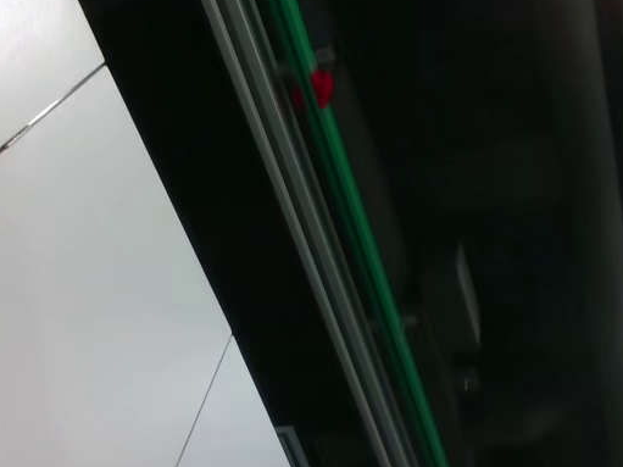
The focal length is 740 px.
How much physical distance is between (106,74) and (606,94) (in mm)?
1869

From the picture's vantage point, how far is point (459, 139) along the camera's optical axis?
7.861 ft

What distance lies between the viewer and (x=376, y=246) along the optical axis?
234.3 cm

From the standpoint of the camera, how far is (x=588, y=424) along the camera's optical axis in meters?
2.885

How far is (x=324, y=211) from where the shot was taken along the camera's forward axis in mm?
2318

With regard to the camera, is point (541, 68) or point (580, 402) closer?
point (541, 68)

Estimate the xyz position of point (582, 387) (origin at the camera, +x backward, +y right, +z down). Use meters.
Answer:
(-2.803, 0.999, 0.570)

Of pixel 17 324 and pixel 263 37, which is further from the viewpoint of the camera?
pixel 263 37

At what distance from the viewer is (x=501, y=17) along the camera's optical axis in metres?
2.199

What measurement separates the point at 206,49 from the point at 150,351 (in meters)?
1.509

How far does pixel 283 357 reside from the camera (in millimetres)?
2680

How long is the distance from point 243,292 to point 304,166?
0.568 meters

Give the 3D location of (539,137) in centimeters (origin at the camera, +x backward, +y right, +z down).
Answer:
(-235.7, 70.5, -29.8)

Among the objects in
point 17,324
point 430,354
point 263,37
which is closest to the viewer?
point 17,324

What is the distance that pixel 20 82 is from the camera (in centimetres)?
68.6

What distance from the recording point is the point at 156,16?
2.174 metres

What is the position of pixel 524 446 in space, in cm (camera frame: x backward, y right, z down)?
(-298.9, 84.4, 84.9)

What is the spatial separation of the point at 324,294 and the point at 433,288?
42.4 centimetres

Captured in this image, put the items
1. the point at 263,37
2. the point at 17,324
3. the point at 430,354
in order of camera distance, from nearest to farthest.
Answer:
the point at 17,324
the point at 263,37
the point at 430,354

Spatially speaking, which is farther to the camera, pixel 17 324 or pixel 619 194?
pixel 619 194

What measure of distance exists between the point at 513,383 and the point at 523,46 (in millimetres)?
1280

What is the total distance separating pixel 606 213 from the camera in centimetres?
244.0

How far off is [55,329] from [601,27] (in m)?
2.080
